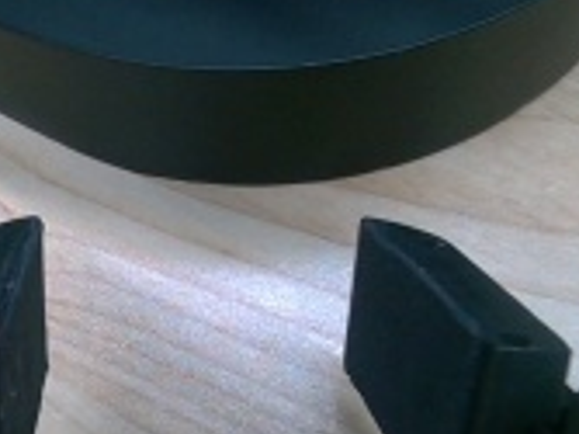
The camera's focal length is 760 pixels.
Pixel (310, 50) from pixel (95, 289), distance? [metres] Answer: 0.063 metres.
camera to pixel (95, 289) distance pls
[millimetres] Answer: 126 millimetres.
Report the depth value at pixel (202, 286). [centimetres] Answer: 12.7 centimetres.
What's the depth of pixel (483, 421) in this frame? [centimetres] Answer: 7.6 centimetres.
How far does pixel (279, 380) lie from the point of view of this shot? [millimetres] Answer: 118 millimetres.
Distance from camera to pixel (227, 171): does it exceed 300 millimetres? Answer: No.
